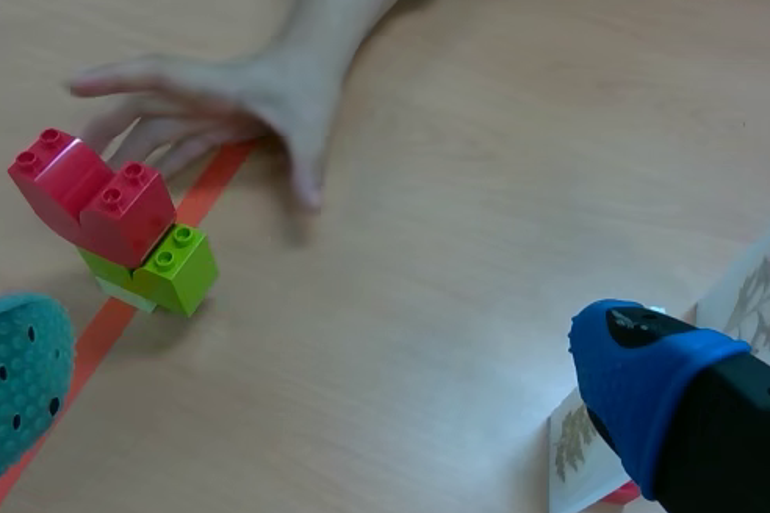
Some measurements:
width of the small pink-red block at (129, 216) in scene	3.6 cm
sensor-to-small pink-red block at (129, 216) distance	27.0 cm
